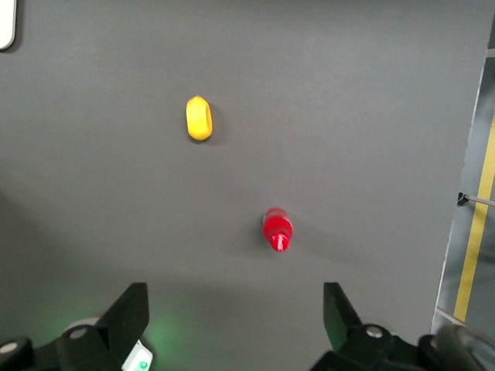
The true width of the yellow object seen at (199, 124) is 45 mm.
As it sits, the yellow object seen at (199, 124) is 47 mm tall.
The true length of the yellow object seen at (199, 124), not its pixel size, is 84 mm.
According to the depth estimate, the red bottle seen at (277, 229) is 461 mm from the camera.
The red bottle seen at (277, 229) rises 192 mm from the table.
